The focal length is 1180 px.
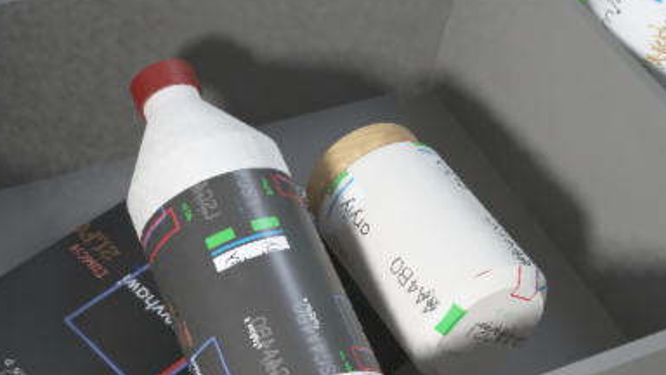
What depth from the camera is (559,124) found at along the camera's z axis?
59.3 centimetres

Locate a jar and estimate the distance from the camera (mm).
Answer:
(425,252), 486 mm

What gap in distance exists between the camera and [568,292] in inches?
23.61

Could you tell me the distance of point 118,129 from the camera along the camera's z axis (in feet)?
1.942

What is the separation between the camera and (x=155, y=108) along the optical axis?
51.1 cm

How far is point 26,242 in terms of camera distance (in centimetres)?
56.2

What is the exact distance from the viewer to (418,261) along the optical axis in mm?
486

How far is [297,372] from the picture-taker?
0.431 meters

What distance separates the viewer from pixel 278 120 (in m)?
0.649
